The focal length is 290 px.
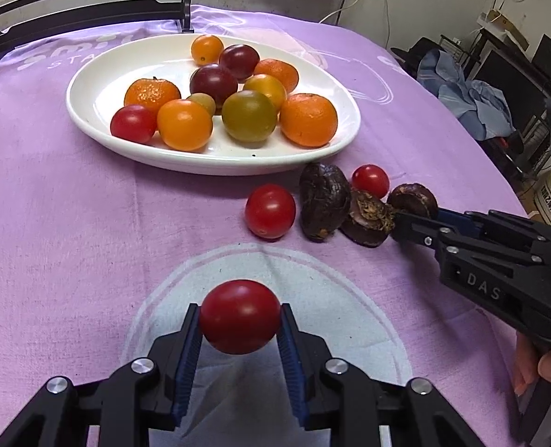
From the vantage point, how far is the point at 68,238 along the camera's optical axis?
13.3 cm

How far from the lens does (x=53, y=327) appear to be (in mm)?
104

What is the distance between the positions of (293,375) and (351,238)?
0.387ft

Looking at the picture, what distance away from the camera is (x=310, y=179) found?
172 millimetres

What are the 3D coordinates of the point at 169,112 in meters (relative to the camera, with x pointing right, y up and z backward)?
(-0.065, 0.072, -0.162)

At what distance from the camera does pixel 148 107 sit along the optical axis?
17.2 cm

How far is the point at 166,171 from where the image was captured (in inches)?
7.00

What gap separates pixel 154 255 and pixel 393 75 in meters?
0.48

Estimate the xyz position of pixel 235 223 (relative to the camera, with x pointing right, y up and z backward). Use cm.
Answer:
(-2.4, 0.0, -17.0)

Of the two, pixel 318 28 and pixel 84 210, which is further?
pixel 318 28

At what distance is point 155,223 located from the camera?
0.507 feet

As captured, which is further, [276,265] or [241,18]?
[241,18]

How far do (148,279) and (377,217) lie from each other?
145mm

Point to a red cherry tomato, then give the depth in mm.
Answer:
(238, 311), 100 mm

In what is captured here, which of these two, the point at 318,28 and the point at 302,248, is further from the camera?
the point at 318,28

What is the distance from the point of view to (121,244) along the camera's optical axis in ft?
0.46

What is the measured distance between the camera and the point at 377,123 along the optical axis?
0.984 feet

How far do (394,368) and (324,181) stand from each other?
11.7 cm
